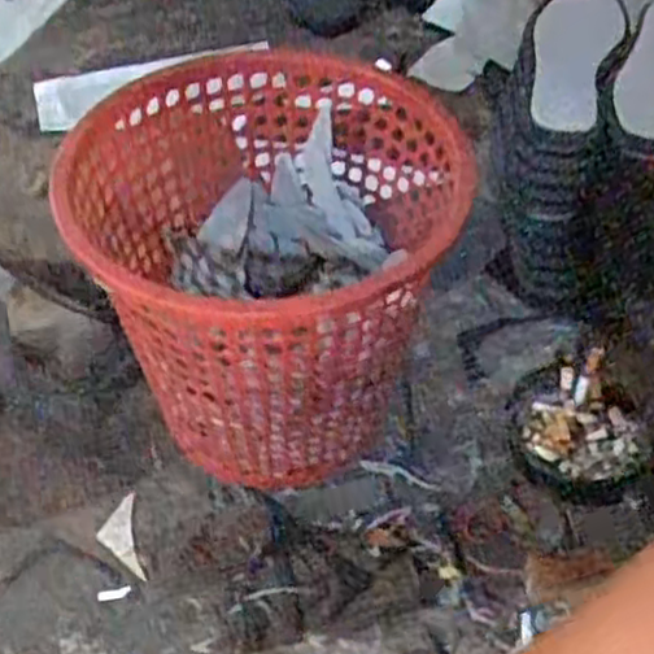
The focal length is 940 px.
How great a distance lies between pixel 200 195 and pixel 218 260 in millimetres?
51

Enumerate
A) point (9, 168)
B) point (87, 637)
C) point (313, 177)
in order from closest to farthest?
point (87, 637)
point (313, 177)
point (9, 168)

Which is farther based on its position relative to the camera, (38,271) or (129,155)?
(38,271)

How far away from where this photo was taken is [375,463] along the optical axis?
711 mm

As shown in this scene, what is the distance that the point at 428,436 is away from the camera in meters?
0.736

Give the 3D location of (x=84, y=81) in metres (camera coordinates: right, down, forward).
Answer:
(-0.277, -0.280, 1.070)

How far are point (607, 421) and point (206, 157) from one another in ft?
1.180

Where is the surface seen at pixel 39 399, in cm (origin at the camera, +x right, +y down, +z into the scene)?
(-22.0, 5.5, 70.5)

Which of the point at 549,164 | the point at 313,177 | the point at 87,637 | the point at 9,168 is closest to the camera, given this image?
the point at 87,637

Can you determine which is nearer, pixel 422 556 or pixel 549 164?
pixel 422 556

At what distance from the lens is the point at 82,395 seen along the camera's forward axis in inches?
28.49

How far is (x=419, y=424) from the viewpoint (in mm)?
742

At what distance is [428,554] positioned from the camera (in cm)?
66.8

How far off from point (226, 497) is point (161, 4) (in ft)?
2.963

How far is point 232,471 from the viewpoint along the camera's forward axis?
2.236 feet

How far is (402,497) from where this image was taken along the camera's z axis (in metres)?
0.696

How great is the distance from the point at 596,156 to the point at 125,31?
29.60 inches

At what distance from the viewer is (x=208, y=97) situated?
0.683 meters

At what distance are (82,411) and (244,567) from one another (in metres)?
0.182

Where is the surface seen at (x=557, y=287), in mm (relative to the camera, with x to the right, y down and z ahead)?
(197, -33, 824)

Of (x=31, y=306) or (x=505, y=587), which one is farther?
(x=31, y=306)

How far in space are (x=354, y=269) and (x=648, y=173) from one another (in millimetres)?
296

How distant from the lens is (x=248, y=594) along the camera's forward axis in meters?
0.650
